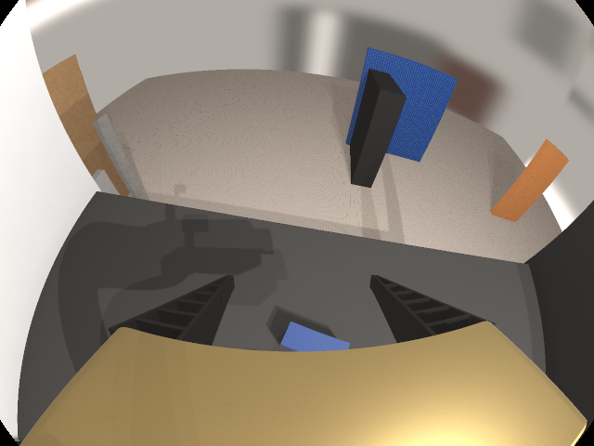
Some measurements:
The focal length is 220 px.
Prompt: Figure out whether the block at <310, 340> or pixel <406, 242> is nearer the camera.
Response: block at <310, 340>

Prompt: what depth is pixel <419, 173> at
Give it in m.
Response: 2.01

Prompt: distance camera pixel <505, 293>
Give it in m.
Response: 0.31

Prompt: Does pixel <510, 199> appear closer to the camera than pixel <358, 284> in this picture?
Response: No

